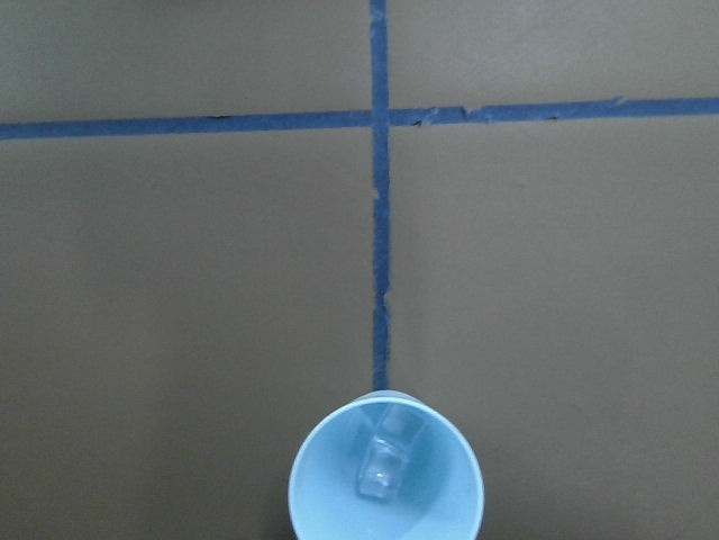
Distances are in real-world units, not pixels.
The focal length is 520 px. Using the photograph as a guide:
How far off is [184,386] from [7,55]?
0.759 feet

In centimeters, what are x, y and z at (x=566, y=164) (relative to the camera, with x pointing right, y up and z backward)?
(11.5, 5.8, -29.1)

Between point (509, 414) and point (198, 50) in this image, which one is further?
point (198, 50)

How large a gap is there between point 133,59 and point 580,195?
0.274 metres

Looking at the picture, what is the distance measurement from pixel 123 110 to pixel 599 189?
280mm

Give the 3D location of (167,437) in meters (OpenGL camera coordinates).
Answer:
(-0.110, -0.096, -0.295)

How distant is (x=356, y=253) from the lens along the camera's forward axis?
0.296 m

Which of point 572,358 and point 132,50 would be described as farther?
point 132,50

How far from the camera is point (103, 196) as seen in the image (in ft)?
1.009

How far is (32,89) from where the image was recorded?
1.034 feet

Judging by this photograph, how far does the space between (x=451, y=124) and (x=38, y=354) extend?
0.901ft

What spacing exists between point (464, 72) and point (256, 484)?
26.1 cm

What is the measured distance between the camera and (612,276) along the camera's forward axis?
0.936ft

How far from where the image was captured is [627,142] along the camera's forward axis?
0.290 meters

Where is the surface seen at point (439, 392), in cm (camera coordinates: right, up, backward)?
(4.4, -6.8, -28.7)

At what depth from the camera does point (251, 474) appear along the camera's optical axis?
0.291 metres

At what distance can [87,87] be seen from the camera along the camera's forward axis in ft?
1.027

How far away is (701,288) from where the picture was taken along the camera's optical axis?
0.925ft

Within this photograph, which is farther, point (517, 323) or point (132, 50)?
point (132, 50)

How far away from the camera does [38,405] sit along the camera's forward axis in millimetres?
301

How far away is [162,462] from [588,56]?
0.334 m
